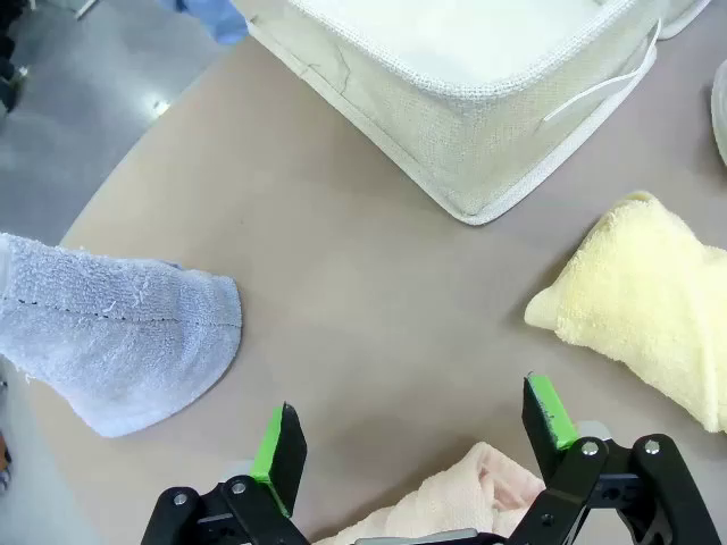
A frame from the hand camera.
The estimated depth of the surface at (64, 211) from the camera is 158.6 centimetres.
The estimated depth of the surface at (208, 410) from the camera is 27.2 centimetres.
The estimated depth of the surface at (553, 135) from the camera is 18.6 centimetres.
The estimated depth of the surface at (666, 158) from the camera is 21.7 centimetres.
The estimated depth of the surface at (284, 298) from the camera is 26.8 centimetres.
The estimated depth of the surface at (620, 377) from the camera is 21.1 centimetres.
